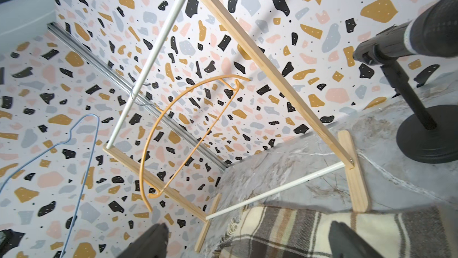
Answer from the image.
Q1. If the hand keeps moving straight where it points, how far until the fingertips are level with the black microphone at (451,33)? Use inches.
A1. 3.5

Q2. How would you describe where the brown plaid scarf at (274,255) is, relative to the fingers, on all three gripper axes? Use inches.
A2. right 1.9, then down 11.5, then forward 6.4

Q3. What side-to-side motion aligns the claw with the black microphone at (451,33)? Use inches.
A3. right 5.8

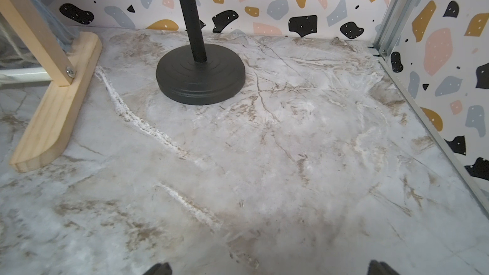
Q4. If the hand keeps moving straight where it points, how far until the fingertips are level with the round stand at (195,83)? Use inches.
A4. 7.2

Q5. What side-to-side motion aligns the claw with the round stand at (195,83)? Use inches.
A5. left 3.5

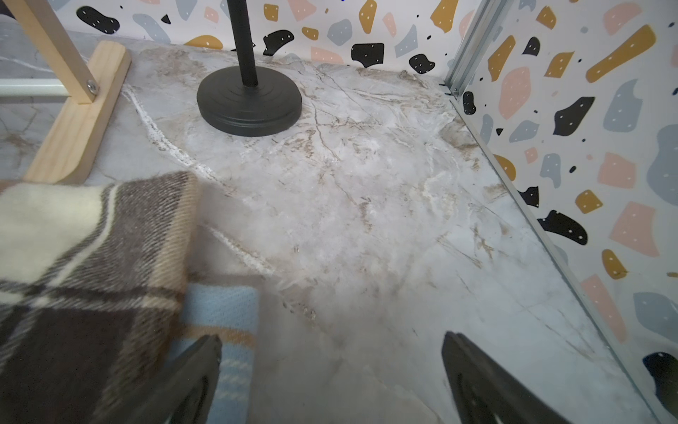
Q6. If the hand keeps moving straight where it points, how far until the fingertips are level with the brown plaid scarf at (95,245)? Use inches.
A6. 1.7

Q7. What side-to-side motion aligns the claw with the brown plaid scarf at (95,245)? Use inches.
A7. left 5.1

